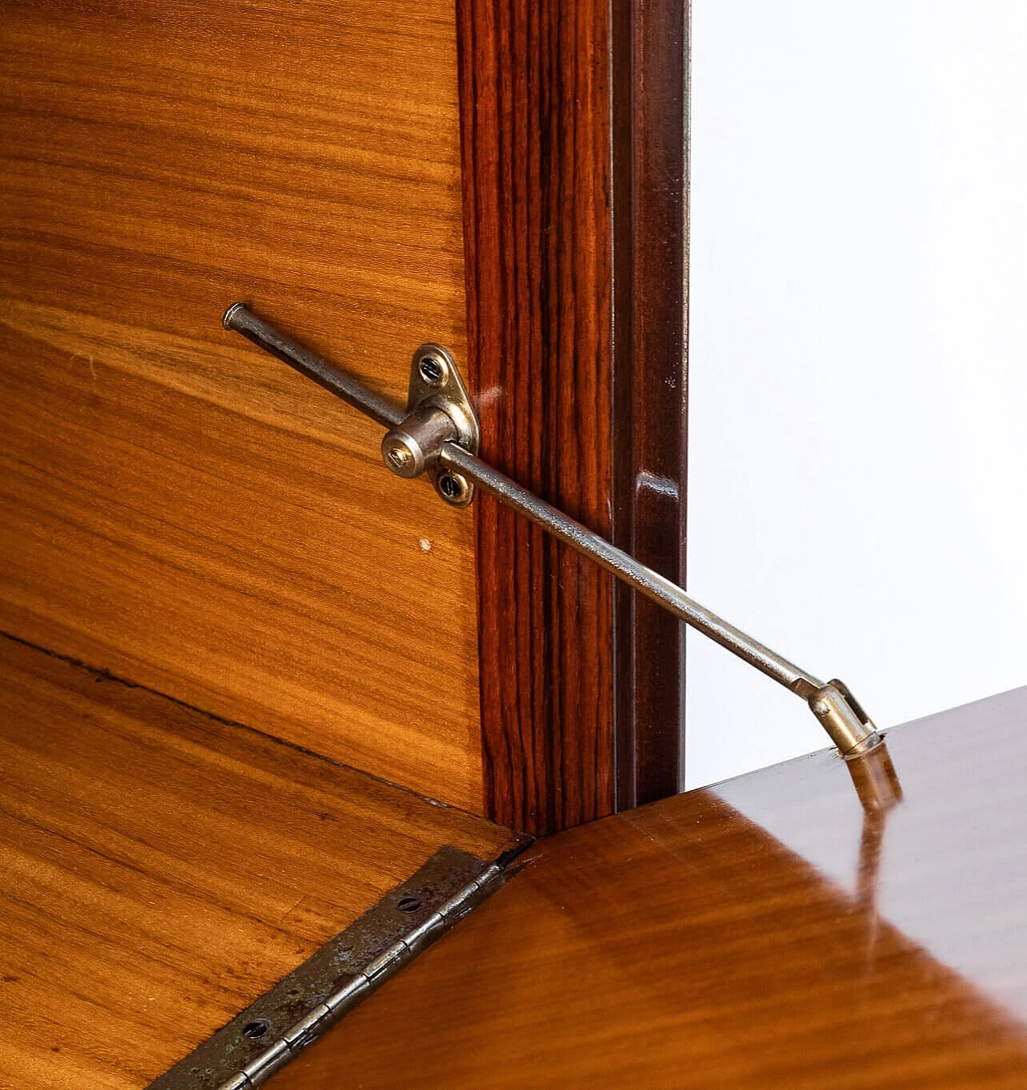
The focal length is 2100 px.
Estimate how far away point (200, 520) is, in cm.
76.5
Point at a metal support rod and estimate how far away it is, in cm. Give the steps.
Pixel: (583, 537)
Edges: (229, 309), (878, 739)
Size in pixels = sqrt((878 - 229)^2 + (739 - 309)^2) = 779 px
Physical size: about 23.0 cm
Distance from the camera = focal length * physical size / size in pixels = 2100 * 23.0 / 779 = 62.0 cm
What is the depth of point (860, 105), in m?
0.787
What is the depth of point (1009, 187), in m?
0.799
